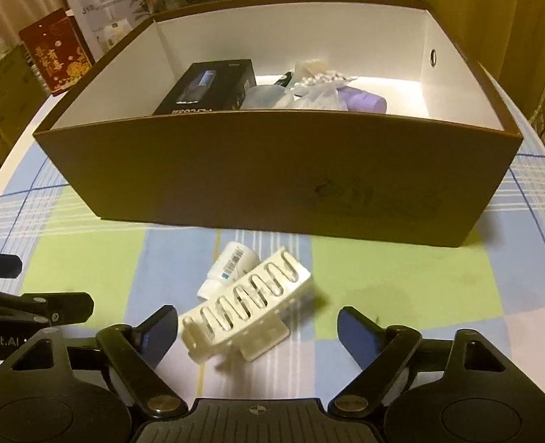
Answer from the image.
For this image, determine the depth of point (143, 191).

235 millimetres

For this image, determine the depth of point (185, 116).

166 millimetres

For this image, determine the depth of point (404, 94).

344 millimetres

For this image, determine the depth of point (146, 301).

232 millimetres

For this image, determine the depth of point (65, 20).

385 millimetres

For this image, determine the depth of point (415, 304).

205 millimetres

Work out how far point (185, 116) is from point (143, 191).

94 millimetres

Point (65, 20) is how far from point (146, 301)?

514 millimetres

